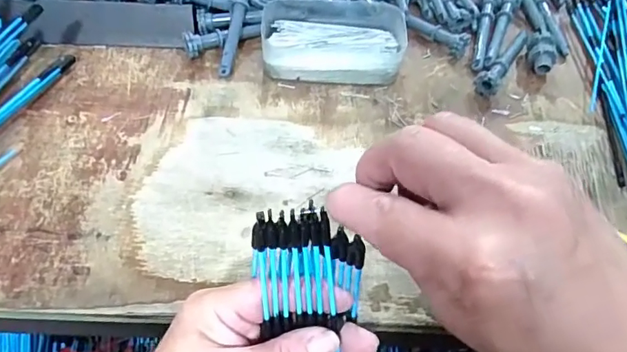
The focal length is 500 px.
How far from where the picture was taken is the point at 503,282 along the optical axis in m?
0.144

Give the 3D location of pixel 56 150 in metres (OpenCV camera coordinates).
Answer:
(-0.190, -0.019, 0.370)

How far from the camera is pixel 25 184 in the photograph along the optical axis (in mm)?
353

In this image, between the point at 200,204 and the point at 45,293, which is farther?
the point at 200,204

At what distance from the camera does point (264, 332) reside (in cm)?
24.6

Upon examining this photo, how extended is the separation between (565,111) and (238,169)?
0.282 meters

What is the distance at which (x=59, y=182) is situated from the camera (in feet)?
1.165

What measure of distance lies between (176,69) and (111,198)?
13.3 cm

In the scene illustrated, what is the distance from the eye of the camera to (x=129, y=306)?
0.310m

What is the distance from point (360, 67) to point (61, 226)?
0.255 meters

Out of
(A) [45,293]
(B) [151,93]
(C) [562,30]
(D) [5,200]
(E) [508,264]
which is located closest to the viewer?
(E) [508,264]

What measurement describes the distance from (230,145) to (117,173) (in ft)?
0.277

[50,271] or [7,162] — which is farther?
[7,162]

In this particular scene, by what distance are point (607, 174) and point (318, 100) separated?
23.4 cm

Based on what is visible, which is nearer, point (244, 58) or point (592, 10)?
point (244, 58)

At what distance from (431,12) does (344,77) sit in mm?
129

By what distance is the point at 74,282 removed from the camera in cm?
31.5

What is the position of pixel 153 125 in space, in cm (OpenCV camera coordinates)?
(-12.4, -4.0, 38.9)

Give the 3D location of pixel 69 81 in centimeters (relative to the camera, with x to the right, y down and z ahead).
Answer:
(-20.1, -7.8, 41.0)

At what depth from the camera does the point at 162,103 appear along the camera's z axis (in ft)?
1.319

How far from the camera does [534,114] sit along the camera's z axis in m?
0.422

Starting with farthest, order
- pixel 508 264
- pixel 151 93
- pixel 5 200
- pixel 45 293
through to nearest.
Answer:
1. pixel 151 93
2. pixel 5 200
3. pixel 45 293
4. pixel 508 264

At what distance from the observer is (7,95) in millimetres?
393
